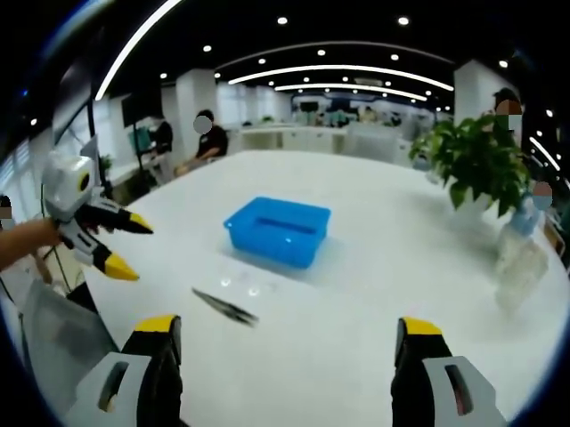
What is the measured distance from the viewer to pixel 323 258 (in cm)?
32.5

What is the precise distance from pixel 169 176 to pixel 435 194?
2530 mm

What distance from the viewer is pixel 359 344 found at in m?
0.19

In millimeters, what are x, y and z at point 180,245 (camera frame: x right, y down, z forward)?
(-235, 41, 367)

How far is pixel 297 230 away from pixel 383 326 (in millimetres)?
250

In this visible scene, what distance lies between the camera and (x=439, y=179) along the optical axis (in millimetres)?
683

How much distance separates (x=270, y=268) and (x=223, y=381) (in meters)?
0.20

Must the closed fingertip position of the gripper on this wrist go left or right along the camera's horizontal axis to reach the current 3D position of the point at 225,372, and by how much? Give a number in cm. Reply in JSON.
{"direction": "left", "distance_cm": 7.6}

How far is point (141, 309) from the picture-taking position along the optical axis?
0.730ft

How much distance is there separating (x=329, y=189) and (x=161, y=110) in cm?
160.8

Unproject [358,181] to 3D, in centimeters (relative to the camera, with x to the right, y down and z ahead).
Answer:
(25.5, -16.0, 63.2)

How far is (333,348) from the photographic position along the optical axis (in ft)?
0.62

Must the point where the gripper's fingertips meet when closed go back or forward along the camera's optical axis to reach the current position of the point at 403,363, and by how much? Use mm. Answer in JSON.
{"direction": "back", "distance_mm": 69}

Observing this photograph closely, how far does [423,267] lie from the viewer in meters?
0.28

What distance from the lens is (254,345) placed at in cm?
19.6

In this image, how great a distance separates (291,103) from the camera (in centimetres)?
474.9

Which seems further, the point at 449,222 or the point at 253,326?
the point at 449,222

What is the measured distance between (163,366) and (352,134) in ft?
5.25

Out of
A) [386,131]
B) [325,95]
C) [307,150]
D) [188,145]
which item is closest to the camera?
[386,131]

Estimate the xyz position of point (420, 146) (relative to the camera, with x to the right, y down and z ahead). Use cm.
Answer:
(39.7, -24.0, 42.3)

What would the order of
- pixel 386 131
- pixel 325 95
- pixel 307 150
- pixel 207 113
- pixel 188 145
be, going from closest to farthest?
1. pixel 386 131
2. pixel 207 113
3. pixel 307 150
4. pixel 188 145
5. pixel 325 95

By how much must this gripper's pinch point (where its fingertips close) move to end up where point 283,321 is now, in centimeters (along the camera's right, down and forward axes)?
(-0.9, 6.4, 10.1)

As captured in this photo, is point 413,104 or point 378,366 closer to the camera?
point 378,366

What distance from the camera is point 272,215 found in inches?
16.21

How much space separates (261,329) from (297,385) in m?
0.09

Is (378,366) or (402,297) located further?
(402,297)

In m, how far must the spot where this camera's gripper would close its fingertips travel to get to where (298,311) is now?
0.13
